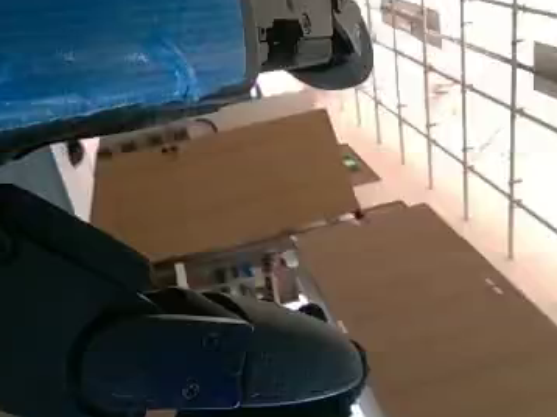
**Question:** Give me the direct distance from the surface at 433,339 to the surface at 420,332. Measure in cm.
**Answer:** The distance separating the surface at 433,339 and the surface at 420,332 is roughly 7 cm.

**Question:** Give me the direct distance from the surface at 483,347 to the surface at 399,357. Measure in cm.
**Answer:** The distance separating the surface at 483,347 and the surface at 399,357 is roughly 33 cm.

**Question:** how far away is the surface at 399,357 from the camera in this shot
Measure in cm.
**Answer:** The range from the camera to the surface at 399,357 is 249 cm.

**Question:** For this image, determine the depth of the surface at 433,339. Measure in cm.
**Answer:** The distance between the lens and the surface at 433,339 is 253 cm.

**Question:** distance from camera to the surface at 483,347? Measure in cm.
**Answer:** The distance between the lens and the surface at 483,347 is 246 cm.

